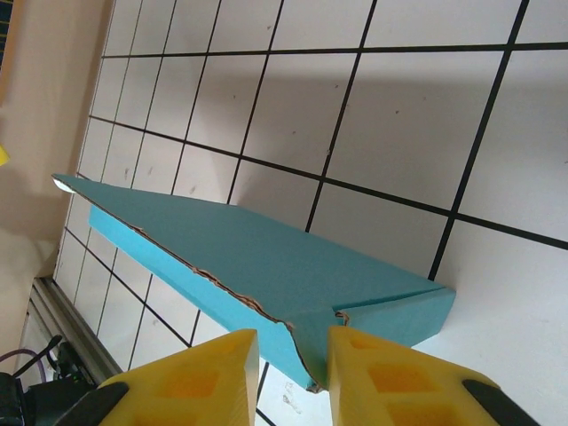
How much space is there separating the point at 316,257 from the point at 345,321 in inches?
3.22

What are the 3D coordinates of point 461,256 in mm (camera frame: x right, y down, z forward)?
(104, 24, 204)

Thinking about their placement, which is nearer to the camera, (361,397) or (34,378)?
(361,397)

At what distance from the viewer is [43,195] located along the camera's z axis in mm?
668

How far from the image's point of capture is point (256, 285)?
0.387 ft

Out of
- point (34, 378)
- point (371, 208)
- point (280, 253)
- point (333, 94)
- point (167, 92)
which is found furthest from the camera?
point (34, 378)

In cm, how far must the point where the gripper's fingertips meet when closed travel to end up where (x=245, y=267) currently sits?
4.8

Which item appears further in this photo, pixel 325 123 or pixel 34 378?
pixel 34 378

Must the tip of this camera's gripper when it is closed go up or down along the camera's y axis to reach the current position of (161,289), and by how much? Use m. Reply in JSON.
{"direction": "down", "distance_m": 0.050}

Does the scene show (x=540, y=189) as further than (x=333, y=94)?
No

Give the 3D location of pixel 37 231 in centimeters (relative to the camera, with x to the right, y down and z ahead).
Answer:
(-48.1, 2.8, 67.9)

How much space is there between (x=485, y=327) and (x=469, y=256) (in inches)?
1.56

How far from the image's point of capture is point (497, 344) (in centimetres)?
18.9

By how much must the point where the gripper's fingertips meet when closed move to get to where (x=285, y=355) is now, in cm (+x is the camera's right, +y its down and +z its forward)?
(-0.2, 0.4, 0.3)

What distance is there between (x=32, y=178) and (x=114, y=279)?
0.331 m

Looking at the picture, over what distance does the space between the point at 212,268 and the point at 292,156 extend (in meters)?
0.187

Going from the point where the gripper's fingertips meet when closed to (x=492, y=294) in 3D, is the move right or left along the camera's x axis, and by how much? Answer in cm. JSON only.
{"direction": "right", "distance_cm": 11.3}

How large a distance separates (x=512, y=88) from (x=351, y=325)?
0.569ft

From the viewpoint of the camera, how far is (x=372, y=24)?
257mm

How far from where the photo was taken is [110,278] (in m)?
0.489

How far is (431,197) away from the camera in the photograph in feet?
0.717

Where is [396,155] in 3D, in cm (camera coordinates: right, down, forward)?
(7.6, -4.1, 23.6)

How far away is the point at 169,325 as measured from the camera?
1.264ft

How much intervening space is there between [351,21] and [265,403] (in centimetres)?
31.3

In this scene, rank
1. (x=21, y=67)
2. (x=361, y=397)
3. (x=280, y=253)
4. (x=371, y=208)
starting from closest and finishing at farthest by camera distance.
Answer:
1. (x=361, y=397)
2. (x=280, y=253)
3. (x=371, y=208)
4. (x=21, y=67)

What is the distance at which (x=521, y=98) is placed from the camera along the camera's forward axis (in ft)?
0.631

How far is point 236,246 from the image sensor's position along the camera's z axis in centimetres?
16.7
